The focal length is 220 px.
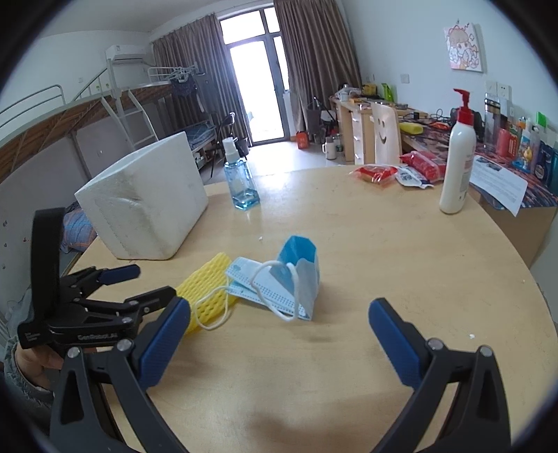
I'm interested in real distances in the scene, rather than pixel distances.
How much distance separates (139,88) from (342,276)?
2516 millimetres

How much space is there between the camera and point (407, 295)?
0.609ft

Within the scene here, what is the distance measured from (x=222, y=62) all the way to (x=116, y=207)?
144.02 inches

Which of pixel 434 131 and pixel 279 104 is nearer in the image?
pixel 434 131

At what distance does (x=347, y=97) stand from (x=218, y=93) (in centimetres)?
212.1

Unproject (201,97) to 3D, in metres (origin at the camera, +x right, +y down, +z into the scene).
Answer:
(-1.185, -2.135, 2.596)

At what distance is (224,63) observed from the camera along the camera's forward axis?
2527 millimetres

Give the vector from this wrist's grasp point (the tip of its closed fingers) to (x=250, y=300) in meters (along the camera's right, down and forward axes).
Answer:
(-0.029, 0.025, 0.072)

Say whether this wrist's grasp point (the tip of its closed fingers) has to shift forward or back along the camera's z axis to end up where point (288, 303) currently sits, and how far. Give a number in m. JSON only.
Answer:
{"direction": "forward", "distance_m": 0.070}

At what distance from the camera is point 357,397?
124mm

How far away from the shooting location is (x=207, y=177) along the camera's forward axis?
273.2cm

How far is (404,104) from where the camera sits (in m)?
1.211

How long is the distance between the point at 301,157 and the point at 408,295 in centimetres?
273.3

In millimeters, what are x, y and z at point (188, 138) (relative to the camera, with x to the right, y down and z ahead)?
(-1371, -1485, 2760)

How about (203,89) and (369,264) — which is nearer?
(369,264)

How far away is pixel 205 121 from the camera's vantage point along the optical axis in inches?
120.92

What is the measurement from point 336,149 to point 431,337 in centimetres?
260.6

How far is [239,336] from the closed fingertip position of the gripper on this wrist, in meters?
0.095

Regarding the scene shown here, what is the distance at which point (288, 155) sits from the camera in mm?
2795

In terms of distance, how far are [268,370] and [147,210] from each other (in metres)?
0.246

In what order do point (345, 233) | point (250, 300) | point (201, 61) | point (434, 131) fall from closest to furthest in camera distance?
point (250, 300)
point (345, 233)
point (434, 131)
point (201, 61)

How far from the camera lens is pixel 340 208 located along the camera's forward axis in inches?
12.87

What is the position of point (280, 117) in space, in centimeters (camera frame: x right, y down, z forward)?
(1.8, -203.2, 321.9)

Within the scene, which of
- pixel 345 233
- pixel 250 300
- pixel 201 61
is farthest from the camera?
pixel 201 61

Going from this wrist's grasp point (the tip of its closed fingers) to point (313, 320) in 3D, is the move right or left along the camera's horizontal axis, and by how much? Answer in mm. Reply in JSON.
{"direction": "right", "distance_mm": 31}

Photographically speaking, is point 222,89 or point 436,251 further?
point 222,89

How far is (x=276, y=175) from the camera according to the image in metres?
0.466
